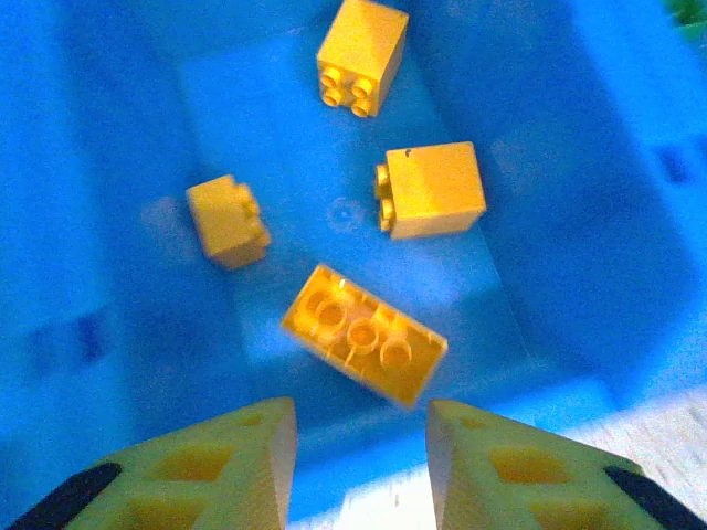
### If someone blew on the blue tray at (568, 303) from the side facing the middle of the photo, which way would it drift in the image, right or left?
right

### If the camera had to face away from the blue tray at (568, 303), which way would it rotate, left or right?
left

